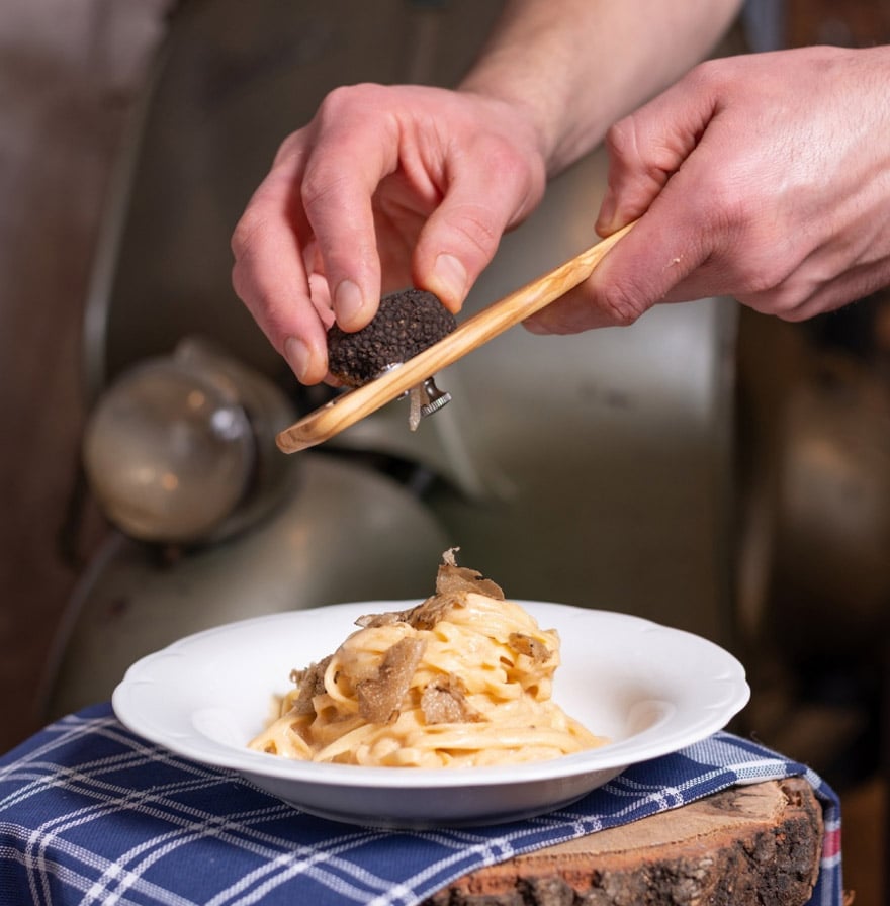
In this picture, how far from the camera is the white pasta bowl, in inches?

33.2

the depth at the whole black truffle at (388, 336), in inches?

32.1

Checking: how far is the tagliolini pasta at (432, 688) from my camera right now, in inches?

30.9

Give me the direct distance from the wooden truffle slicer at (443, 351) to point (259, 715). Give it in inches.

7.2

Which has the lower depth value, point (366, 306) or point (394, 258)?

point (366, 306)

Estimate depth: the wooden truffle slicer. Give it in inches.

31.1

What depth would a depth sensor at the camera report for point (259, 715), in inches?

32.6

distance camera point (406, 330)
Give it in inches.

32.2

